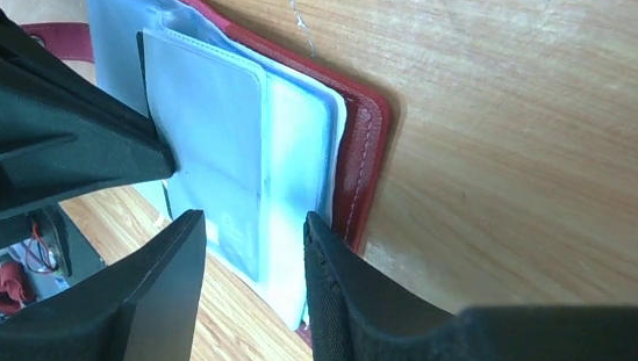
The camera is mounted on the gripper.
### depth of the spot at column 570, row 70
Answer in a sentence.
The scene depth at the spot at column 570, row 70 is 8.9 centimetres.

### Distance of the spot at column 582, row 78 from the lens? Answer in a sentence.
From where the picture was taken, the spot at column 582, row 78 is about 8.8 centimetres away.

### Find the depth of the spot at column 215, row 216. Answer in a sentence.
The estimated depth of the spot at column 215, row 216 from the camera is 18.5 centimetres.

